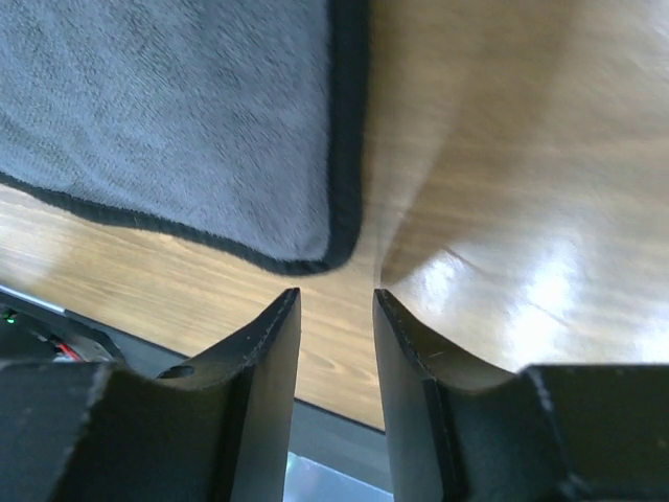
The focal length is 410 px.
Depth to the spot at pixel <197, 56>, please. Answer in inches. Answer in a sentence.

The camera is 4.5 inches from the spot at pixel <197, 56>.

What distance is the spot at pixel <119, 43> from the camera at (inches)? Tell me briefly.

4.6 inches from the camera.

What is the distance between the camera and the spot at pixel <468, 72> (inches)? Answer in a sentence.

The depth is 3.8 inches.

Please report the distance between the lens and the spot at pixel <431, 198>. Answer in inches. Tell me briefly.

Somewhere near 5.0 inches.

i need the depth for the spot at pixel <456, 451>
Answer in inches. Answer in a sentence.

I'd say 2.2 inches.

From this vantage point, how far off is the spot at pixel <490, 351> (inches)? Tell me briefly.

Looks like 6.5 inches.

